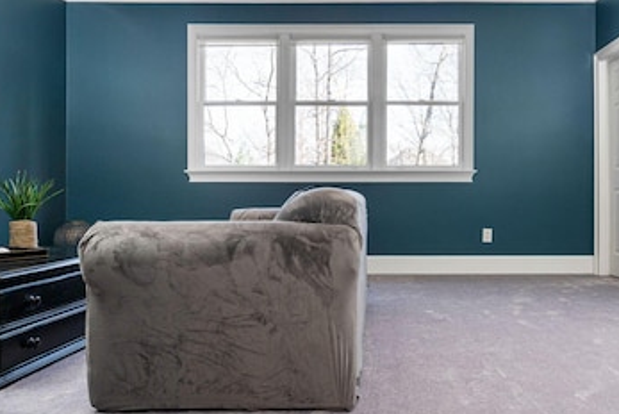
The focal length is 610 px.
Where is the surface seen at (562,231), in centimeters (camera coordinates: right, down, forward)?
(235, 22, 534)

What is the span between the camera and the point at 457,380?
2.30 meters

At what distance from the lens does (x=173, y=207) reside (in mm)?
5927

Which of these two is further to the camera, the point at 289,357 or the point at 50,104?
the point at 50,104

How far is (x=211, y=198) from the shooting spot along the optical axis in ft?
19.2

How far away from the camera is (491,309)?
3759 mm

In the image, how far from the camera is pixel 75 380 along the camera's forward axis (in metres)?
2.61

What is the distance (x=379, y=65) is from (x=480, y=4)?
1.10 m

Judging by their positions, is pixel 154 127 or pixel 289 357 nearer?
pixel 289 357

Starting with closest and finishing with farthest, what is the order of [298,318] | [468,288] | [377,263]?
[298,318]
[468,288]
[377,263]

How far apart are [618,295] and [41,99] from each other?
498cm

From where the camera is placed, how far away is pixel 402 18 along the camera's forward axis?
18.2 feet

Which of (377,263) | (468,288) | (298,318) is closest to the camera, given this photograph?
(298,318)

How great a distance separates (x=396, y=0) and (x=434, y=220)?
2060mm

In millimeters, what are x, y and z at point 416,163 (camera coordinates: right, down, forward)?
(1016, -413, 5636)

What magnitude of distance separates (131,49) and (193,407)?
15.0 ft

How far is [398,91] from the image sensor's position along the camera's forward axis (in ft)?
18.4

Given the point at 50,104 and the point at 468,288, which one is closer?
the point at 468,288

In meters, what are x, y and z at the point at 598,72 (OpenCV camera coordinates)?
(2.62, -1.23, 5.17)

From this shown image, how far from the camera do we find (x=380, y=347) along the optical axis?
2.88 meters

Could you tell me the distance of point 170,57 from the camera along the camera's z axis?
232 inches

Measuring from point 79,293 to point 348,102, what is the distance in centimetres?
316

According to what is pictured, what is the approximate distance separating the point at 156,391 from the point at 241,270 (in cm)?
50
